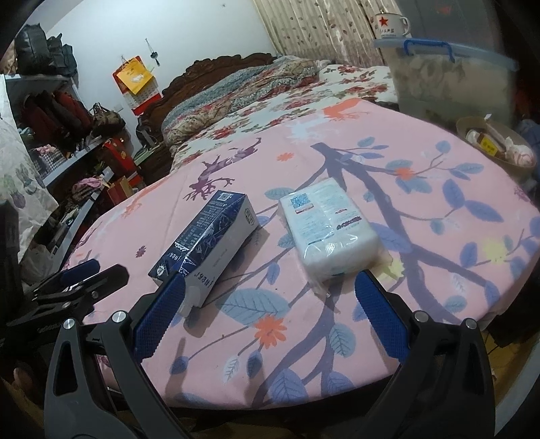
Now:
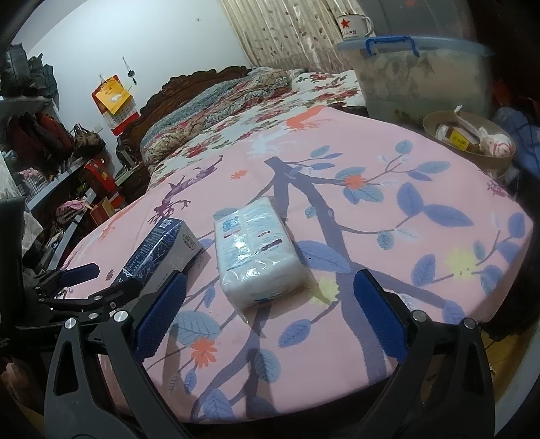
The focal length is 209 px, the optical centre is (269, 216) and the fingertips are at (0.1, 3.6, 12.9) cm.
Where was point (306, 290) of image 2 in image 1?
[375, 267]
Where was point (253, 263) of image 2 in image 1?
[336, 237]
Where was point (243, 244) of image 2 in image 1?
[321, 220]
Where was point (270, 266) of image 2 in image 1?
[353, 241]
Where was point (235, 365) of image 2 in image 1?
[308, 342]
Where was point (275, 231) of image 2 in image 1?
[352, 209]
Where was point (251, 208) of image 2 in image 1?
[319, 188]
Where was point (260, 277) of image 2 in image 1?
[343, 251]
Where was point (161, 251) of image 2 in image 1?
[223, 224]
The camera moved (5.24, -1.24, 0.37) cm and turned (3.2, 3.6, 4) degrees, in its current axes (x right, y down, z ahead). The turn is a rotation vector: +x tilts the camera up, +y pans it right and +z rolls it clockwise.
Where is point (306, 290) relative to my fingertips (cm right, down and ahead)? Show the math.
Match in image 1: (375, 267)
Lens distortion: too large to triangulate
Depth by eye ≈ 15.2 cm
Right of the camera ≈ 2.8 cm
Down from the camera ≈ 5.7 cm
Offset = (right, down, depth) - fingertips = (2.8, 5.7, 15.2) - (0.1, 3.6, 12.9) = (2.7, 2.1, 2.3) cm
Between the fingers? no
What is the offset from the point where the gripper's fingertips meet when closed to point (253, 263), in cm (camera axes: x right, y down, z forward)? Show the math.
Match in image 1: (336, 237)
Lens distortion: small
Without the rotation = (336, 237) rotated by (-3.2, -3.6, -4) degrees = (324, 244)
Parallax in x = 324 - 253 = 71 px
Pixels from centre = 324 - 269 = 55 px
Depth = (focal length × move right - pixels from centre × move ahead) / parallax = (209 × 5.24 - 55 × 0.37) / 71 = (1095.16 - 20.35) / 71 = 1074.81 / 71 = 15.1 cm
Right of the camera = (x - centre x) × depth / focal length = (253 - 269) × 15.1 / 209 = -1.2 cm
Down from the camera = (y - centre y) × depth / focal length = (263 - 216) × 15.1 / 209 = 3.4 cm
Offset = (right, down, depth) - fingertips = (-1.2, 3.4, 15.1) - (0.1, 3.6, 12.9) = (-1.3, -0.2, 2.2) cm
Between the fingers? no
